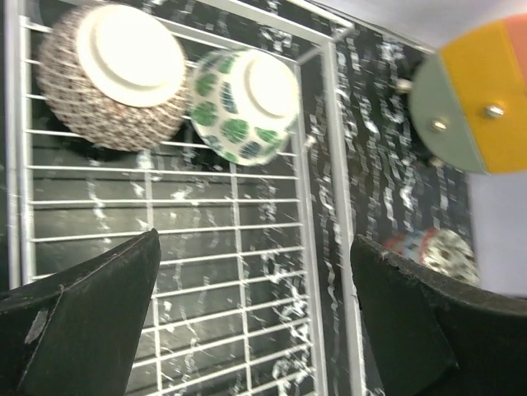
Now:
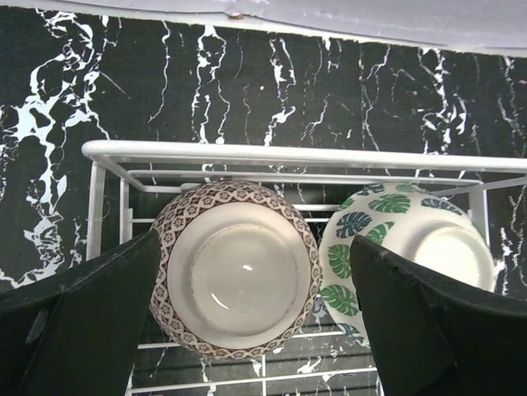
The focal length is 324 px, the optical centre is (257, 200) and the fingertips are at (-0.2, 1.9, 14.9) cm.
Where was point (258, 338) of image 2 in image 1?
[141, 96]
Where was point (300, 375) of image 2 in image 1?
[174, 200]
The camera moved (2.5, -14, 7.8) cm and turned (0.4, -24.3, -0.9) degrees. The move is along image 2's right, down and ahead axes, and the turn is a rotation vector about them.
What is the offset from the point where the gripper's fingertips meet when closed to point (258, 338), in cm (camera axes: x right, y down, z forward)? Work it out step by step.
Same point in image 1: (141, 96)
Lens distortion: small
Corrected for the turn = (141, 96) rotated by (-0.4, 24.3, 0.9) degrees = (285, 103)
Parallax in y = 103 - 338 = -235 px
Pixels from centre = 103 - 200 = -97 px
Depth = (focal length * move down - pixels from centre * move ahead) / parallax = (324 * (-14) - (-97) * 7.8) / (-235) = (-4536 - (-756.6)) / (-235) = -3779.4 / (-235) = 16.1 cm
Right of the camera = (x - centre x) * depth / focal length = (258 - 257) * 16.1 / 324 = 0.0 cm
Down from the camera = (y - centre y) * depth / focal length = (338 - 200) * 16.1 / 324 = 6.9 cm
Offset = (right, down, depth) - fingertips = (0.0, 6.9, 16.1) - (-0.2, 1.9, 14.9) = (0.2, 5.0, 1.2) cm
Between the fingers? no
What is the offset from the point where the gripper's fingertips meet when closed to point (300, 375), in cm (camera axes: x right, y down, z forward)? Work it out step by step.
Same point in image 1: (174, 200)
Lens distortion: small
Corrected for the turn = (174, 200) rotated by (-0.4, 24.3, 0.9) degrees = (314, 202)
Parallax in y = 202 - 375 = -173 px
Pixels from centre = 202 - 200 = 2 px
Depth = (focal length * move down - pixels from centre * move ahead) / parallax = (324 * (-14) - 2 * 7.8) / (-173) = (-4536 - 15.6) / (-173) = -4551.6 / (-173) = 26.3 cm
Right of the camera = (x - centre x) * depth / focal length = (300 - 257) * 26.3 / 324 = 3.5 cm
Down from the camera = (y - centre y) * depth / focal length = (375 - 200) * 26.3 / 324 = 14.2 cm
Offset = (right, down, depth) - fingertips = (3.5, 14.2, 26.3) - (-0.2, 1.9, 14.9) = (3.7, 12.3, 11.4) cm
Between the fingers? no
